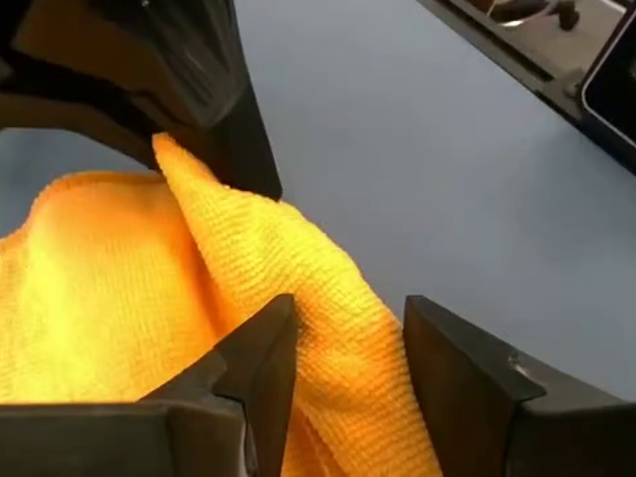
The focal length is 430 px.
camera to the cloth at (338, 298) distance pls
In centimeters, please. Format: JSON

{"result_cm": 10.7}

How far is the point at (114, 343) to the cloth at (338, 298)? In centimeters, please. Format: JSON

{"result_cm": 6.6}

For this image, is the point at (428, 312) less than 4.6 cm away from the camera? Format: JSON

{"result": false}

